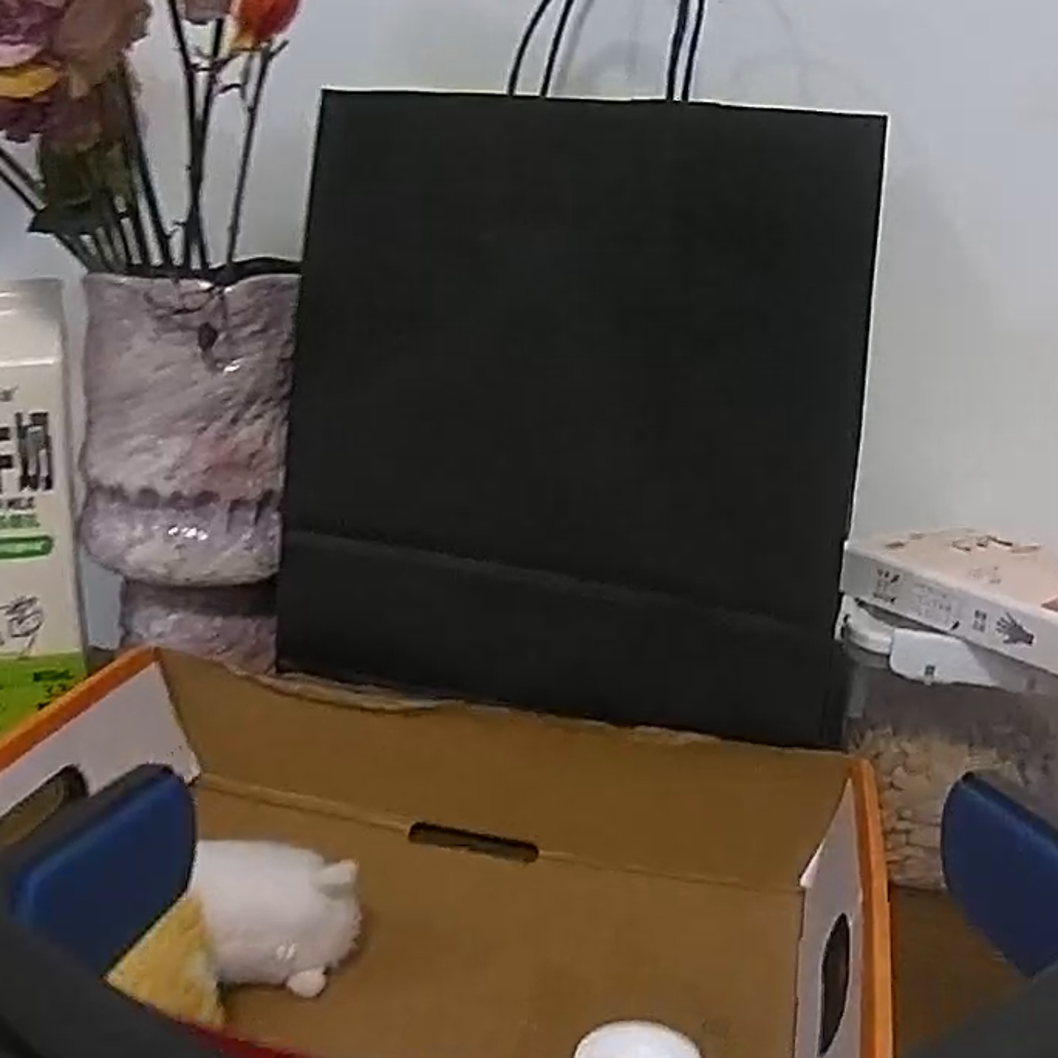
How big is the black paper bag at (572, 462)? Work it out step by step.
Actual size ≈ 25.8 cm
Edge pixels: (553, 711), (601, 100)
Apparent size = √((601 − 553)² + (711 − 100)²) = 613 px
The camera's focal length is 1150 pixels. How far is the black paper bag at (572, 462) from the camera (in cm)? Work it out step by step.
Distance = focal length × actual size / apparent size = 1150 × 25.8 / 613 = 48.4 cm
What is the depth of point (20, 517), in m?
0.518
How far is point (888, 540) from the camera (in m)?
0.498
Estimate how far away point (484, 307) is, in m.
0.475
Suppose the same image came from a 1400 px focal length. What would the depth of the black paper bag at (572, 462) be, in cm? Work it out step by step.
Distance = focal length × actual size / apparent size = 1400 × 25.8 / 613 = 58.9 cm
